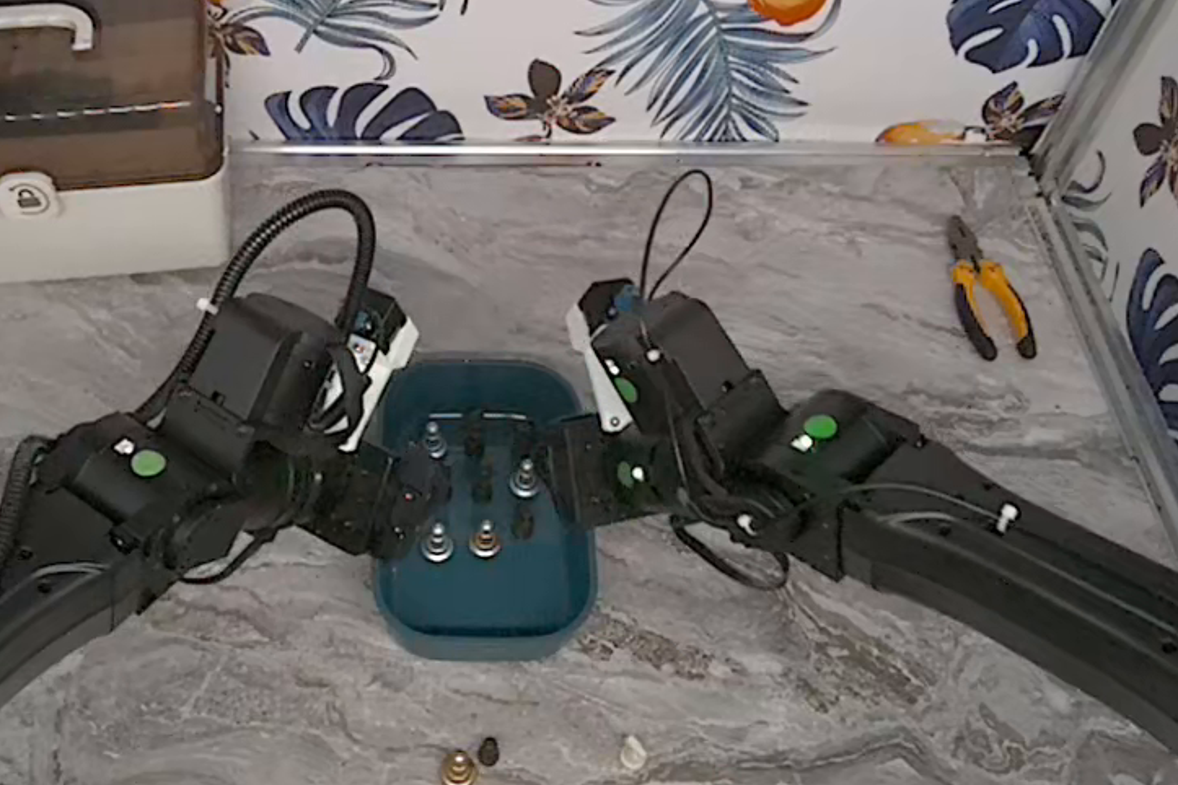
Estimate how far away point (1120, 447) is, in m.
1.034
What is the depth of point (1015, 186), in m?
1.235
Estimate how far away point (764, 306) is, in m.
1.124
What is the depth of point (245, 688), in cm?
89.6
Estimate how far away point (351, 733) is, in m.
0.876
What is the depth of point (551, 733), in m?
0.876
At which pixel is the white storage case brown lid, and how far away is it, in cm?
(23, 129), 104.1 cm
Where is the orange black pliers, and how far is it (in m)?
(975, 277), 1.134 m
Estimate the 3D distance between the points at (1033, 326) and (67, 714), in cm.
88.3
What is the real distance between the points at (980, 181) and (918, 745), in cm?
59.9
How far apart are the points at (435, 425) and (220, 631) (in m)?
0.232
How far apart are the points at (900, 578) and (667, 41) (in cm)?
72.6
